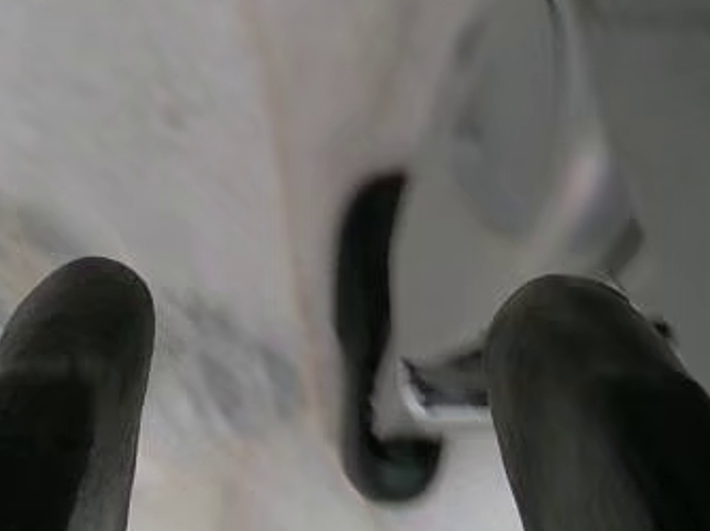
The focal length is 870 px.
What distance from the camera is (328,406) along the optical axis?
536 mm

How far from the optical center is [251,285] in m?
0.53

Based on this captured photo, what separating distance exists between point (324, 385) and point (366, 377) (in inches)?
1.06

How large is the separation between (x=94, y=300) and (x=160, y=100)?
0.44m

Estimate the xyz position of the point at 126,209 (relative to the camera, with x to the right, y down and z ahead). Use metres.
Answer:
(-0.141, -0.034, 0.515)

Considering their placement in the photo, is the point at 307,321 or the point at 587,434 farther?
the point at 307,321

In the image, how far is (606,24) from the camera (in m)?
0.17

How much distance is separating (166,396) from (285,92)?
20.1cm

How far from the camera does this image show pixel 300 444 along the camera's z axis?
0.54m

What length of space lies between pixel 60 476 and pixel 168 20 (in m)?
0.48

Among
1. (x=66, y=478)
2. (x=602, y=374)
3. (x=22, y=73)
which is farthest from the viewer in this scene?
(x=22, y=73)

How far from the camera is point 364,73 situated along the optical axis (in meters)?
0.53

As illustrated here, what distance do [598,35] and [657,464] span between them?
11.5cm

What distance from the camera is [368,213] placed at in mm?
529

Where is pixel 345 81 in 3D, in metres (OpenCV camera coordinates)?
(-0.007, -0.111, 0.524)

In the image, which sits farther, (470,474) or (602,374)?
(470,474)

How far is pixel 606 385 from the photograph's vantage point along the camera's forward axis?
0.262ft

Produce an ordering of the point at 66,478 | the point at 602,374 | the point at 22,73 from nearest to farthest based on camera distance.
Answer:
the point at 66,478, the point at 602,374, the point at 22,73

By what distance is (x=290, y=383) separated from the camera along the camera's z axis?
532 mm

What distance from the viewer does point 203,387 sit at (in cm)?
52.6

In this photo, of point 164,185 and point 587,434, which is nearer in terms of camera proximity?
point 587,434

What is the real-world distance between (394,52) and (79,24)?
0.623ft

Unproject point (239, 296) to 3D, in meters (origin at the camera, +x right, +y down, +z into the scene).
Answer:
(-0.073, 0.019, 0.526)
